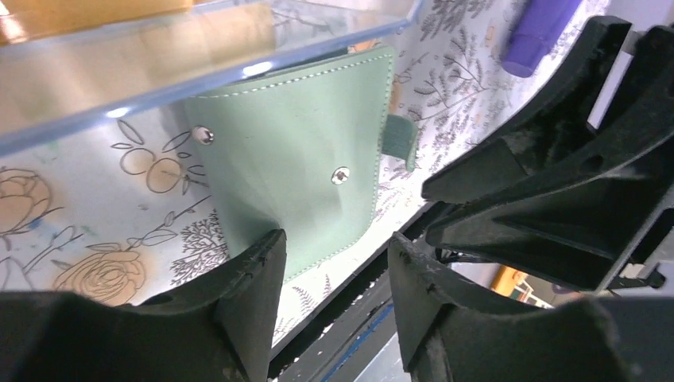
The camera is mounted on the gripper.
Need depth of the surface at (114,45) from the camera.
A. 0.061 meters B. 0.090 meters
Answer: B.
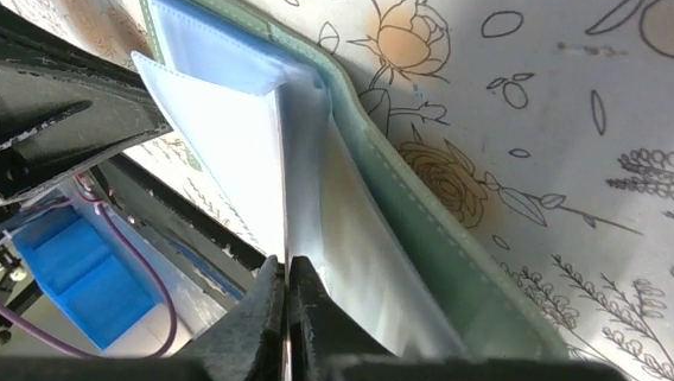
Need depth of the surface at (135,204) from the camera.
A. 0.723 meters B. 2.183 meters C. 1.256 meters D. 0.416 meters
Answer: D.
